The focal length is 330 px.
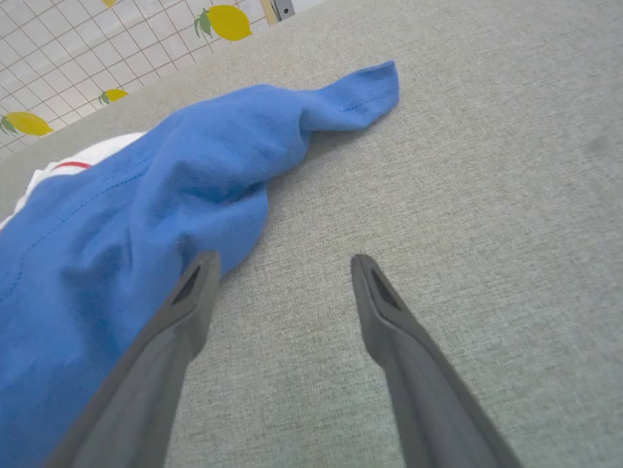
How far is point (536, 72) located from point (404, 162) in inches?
3.86

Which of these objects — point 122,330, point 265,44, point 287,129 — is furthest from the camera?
point 265,44

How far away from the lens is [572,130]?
17.6 cm

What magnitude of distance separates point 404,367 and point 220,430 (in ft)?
0.32

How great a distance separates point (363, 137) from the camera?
0.651 ft

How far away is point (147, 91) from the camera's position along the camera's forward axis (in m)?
0.32

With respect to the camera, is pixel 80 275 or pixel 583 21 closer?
pixel 80 275

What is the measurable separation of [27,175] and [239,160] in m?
0.27

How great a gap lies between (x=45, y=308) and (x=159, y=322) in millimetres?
112

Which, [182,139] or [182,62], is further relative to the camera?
[182,62]

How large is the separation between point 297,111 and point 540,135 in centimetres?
12.2

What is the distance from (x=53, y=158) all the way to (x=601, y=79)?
0.42 metres

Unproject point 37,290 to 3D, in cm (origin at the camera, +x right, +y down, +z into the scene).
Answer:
(-13.3, 2.8, 14.7)

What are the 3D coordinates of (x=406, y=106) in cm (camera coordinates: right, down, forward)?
(5.7, -7.6, 20.5)

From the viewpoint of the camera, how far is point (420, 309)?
5.63 inches

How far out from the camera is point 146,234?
0.464 feet

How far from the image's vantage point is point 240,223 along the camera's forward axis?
159 millimetres

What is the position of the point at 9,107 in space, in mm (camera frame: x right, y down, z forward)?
(-745, -315, 729)

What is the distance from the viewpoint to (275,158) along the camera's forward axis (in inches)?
6.66

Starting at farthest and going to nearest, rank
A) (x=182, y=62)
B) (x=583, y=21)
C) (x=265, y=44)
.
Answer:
(x=182, y=62) > (x=265, y=44) > (x=583, y=21)

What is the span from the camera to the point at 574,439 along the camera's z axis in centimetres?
11.4

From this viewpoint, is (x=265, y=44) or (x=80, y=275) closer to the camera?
(x=80, y=275)

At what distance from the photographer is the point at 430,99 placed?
0.20 metres
